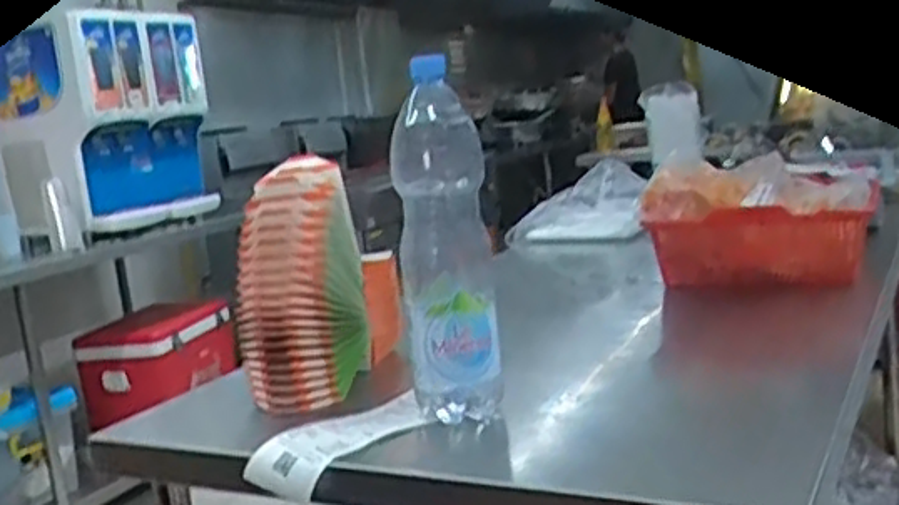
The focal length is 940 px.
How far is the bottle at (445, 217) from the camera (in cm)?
88.0
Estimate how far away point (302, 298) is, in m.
0.961
